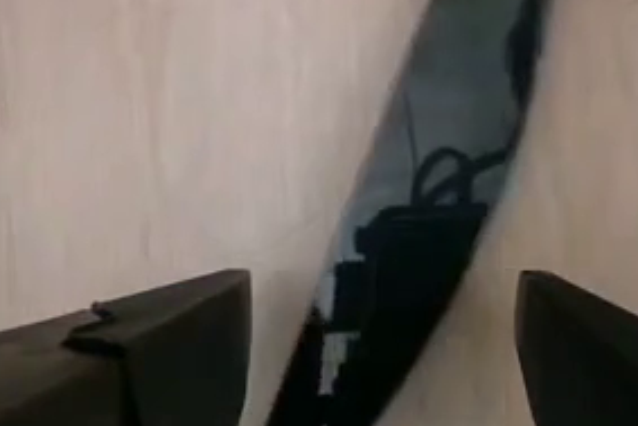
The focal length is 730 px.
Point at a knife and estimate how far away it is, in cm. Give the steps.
Location: (447, 140)
Edges: (385, 115), (507, 163)
Apparent span = sqrt((507 - 385)**2 + (163 - 115)**2) = 131 px
Physical span ~ 2.1 cm
Distance from the camera = focal length * physical span / apparent span = 730 * 2.1 / 131 = 11.7 cm
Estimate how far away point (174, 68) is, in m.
0.128
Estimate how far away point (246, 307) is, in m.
0.098
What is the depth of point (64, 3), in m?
0.133
